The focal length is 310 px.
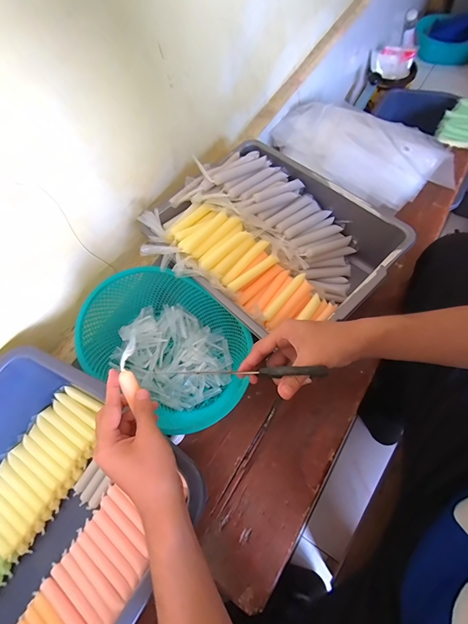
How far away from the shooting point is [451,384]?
19.18 inches

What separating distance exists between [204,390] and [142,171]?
0.412 metres

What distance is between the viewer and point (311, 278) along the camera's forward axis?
0.571 metres

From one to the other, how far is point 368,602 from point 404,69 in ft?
5.387

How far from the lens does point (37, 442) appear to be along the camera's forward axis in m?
0.517

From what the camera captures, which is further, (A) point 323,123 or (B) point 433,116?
(B) point 433,116

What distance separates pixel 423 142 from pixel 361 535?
2.794 ft

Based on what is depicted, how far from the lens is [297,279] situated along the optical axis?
545 millimetres

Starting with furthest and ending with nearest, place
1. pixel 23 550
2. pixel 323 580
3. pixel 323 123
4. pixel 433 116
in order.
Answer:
pixel 433 116, pixel 323 123, pixel 323 580, pixel 23 550

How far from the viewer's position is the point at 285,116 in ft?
2.752

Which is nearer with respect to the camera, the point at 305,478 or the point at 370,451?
the point at 305,478

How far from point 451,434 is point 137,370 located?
0.524 m

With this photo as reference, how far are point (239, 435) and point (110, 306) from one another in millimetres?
324

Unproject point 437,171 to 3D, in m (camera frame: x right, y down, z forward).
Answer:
(0.446, -0.307, 0.681)

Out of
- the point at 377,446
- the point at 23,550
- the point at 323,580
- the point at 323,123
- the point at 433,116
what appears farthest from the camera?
the point at 433,116

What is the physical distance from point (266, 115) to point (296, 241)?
0.465m

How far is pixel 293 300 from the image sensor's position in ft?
1.825

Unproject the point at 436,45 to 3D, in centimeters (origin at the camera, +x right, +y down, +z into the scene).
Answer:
(93.0, -122.4, 142.8)

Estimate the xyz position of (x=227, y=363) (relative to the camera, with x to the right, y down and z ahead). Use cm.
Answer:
(-1.1, 9.1, 55.2)

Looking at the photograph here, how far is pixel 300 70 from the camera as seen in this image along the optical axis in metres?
0.855

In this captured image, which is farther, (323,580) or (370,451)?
(370,451)

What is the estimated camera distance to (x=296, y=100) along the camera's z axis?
2.880 ft

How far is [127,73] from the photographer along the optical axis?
1.555 ft
